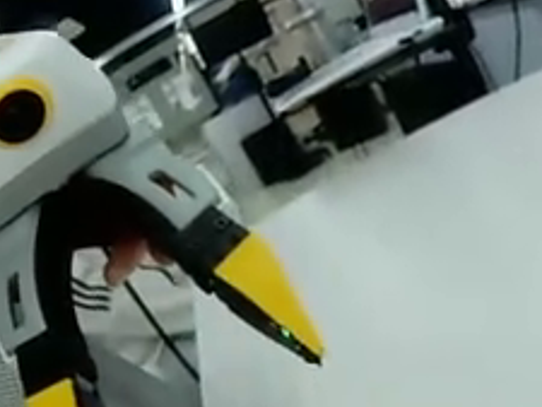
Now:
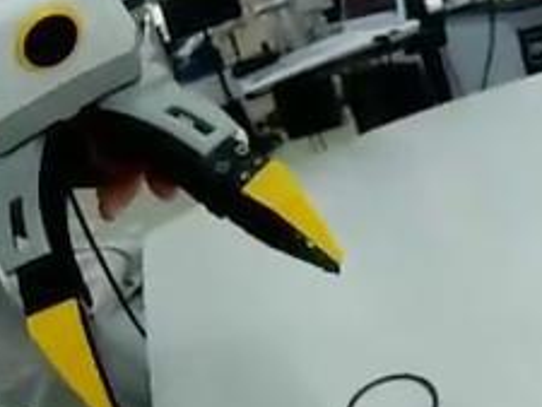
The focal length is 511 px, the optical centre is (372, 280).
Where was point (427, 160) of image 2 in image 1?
[465, 161]
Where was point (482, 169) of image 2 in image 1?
[521, 165]
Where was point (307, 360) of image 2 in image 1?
[353, 384]
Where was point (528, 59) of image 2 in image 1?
out of view
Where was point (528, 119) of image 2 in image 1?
out of view
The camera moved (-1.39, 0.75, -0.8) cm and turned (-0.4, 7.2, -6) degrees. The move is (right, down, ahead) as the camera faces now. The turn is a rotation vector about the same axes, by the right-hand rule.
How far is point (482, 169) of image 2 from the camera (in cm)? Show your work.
Same point in image 1: (521, 165)
Lens distortion: too large to triangulate
Estimated depth ≈ 42.7 cm
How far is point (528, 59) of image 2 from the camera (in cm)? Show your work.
Same point in image 1: out of view, so can't triangulate
Estimated depth ≈ 189.1 cm
